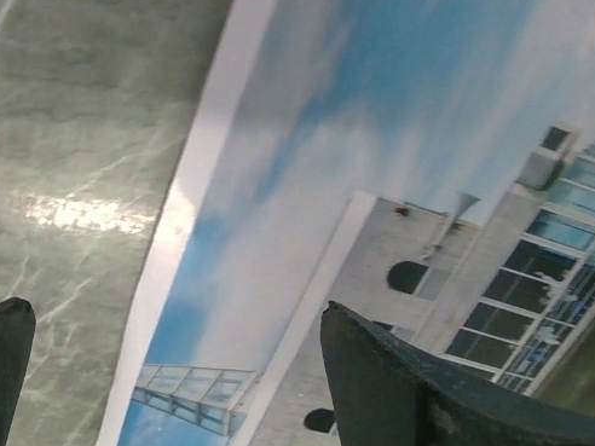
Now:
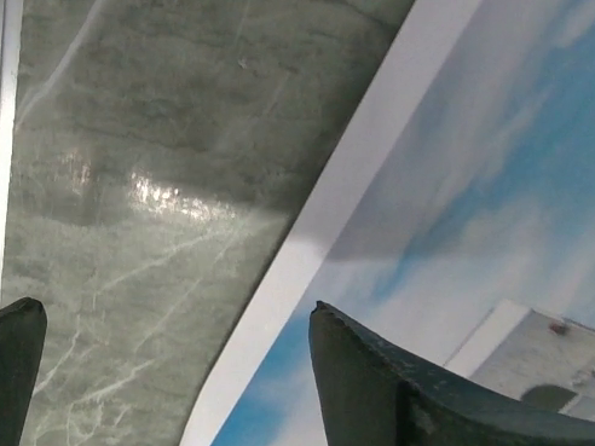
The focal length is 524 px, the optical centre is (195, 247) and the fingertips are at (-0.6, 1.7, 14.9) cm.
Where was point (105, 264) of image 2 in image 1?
[44, 192]
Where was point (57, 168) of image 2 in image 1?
out of view
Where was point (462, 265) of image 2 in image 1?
[319, 163]
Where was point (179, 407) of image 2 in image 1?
[118, 321]
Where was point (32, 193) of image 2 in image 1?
out of view
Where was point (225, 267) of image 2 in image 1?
[141, 185]
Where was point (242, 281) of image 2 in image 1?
[155, 196]
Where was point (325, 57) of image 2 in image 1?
[193, 7]
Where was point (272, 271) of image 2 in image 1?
[176, 184]
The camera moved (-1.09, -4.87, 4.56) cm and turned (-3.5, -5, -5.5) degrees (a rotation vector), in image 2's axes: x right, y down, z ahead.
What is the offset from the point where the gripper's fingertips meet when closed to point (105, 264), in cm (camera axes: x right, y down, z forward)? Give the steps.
In image 1: (44, 192)
Lens distortion: small
Corrected for the turn = (44, 192) rotated by (3.5, 5, 5.5) degrees = (99, 149)
Shift in y = 149 - 264 = -115 px
Pixels from centre = 149 - 247 = -98 px
Depth = (focal length × move down - pixels from centre × move ahead) / shift = (524 × (-4.87) - (-98) × 4.56) / (-115) = (-2551.88 - (-446.88)) / (-115) = -2105 / (-115) = 18.3 cm
Right of the camera = (x - centre x) × depth / focal length = (105 - 195) × 18.3 / 524 = -3.1 cm
Down from the camera = (y - centre y) × depth / focal length = (264 - 247) × 18.3 / 524 = 0.6 cm
From the fingertips = (right, down, depth) - fingertips = (-3.1, 0.6, 18.3) - (-0.6, 1.7, 14.9) = (-2.5, -1.1, 3.4) cm
Would the fingertips close on that exact spot? no
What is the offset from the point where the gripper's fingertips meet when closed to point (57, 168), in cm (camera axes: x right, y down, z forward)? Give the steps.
In image 1: out of view, so can't triangulate
Depth ≈ 16.3 cm
Right of the camera = (x - centre x) × depth / focal length = (57 - 195) × 16.3 / 524 = -4.3 cm
Down from the camera = (y - centre y) × depth / focal length = (168 - 247) × 16.3 / 524 = -2.5 cm
From the fingertips = (right, down, depth) - fingertips = (-4.3, -2.5, 16.3) - (-0.6, 1.7, 14.9) = (-3.7, -4.2, 1.4) cm
Would the fingertips close on that exact spot? no
